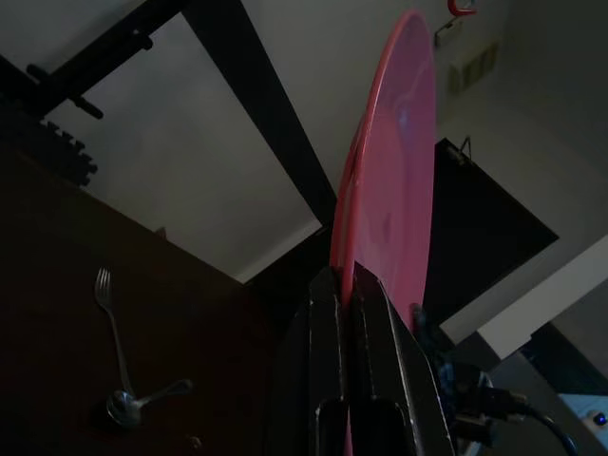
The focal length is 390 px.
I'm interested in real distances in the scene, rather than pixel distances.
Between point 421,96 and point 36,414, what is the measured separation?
0.348m

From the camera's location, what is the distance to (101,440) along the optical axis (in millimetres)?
329

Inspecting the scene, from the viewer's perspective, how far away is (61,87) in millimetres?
1024

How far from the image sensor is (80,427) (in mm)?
319

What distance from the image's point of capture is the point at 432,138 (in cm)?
21.8

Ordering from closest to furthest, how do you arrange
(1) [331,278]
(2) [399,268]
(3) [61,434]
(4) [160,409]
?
(1) [331,278], (2) [399,268], (3) [61,434], (4) [160,409]

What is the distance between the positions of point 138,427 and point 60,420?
0.279 ft

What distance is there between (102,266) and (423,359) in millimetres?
499

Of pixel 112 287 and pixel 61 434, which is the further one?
pixel 112 287

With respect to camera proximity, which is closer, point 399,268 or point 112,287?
point 399,268

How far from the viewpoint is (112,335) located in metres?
0.426

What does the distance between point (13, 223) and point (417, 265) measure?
1.285 feet

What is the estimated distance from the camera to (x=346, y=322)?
8.6 cm

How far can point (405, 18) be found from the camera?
14.1cm

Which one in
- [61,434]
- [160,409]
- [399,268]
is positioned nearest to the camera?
[399,268]

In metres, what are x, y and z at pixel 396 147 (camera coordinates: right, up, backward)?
(0.045, 0.041, -0.198)

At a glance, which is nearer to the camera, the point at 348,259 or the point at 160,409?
the point at 348,259

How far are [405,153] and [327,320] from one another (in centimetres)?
14.6

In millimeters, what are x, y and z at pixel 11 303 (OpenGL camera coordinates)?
(-251, -64, -327)

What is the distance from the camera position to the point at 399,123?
0.193 meters

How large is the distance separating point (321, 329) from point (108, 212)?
24.09 inches

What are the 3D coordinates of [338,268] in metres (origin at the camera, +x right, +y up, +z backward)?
(0.008, -0.010, -0.098)

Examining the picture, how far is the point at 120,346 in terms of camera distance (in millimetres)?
425
